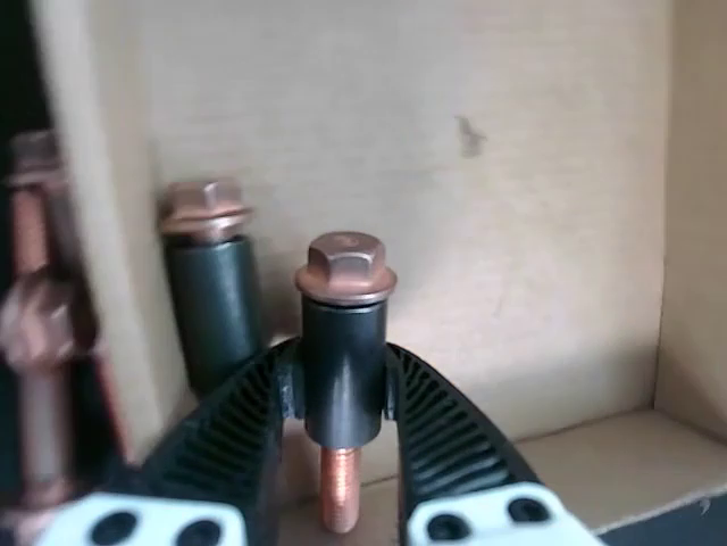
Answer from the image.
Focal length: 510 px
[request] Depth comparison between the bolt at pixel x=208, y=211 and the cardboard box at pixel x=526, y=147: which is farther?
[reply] the cardboard box
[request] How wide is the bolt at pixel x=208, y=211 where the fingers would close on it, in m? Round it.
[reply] 0.02 metres
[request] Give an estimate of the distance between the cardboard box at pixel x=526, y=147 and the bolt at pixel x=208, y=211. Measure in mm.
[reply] 103 millimetres
